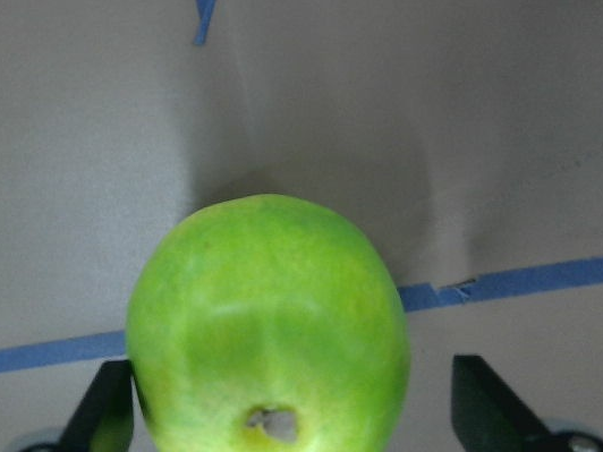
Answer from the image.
Taken left-right from the claw, the apple is located 0.7 centimetres to the left.
Judging by eye, the apple is 12.2 centimetres from the camera.
